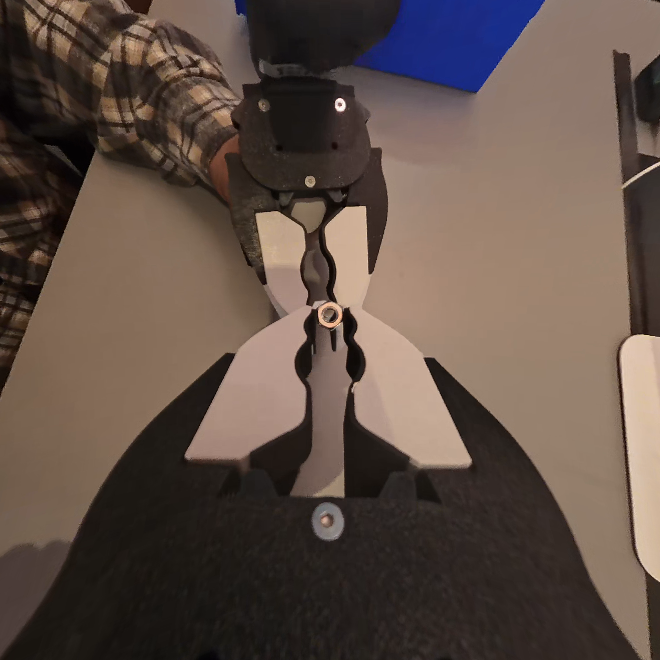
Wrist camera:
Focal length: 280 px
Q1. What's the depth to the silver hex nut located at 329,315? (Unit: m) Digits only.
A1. 0.138

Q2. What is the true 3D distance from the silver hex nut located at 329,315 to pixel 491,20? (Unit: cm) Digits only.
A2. 35.5

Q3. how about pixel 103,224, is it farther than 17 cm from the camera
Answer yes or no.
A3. yes

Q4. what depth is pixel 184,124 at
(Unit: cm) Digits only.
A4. 22.0

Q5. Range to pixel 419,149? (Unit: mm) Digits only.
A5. 318

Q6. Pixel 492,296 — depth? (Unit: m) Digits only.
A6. 0.292

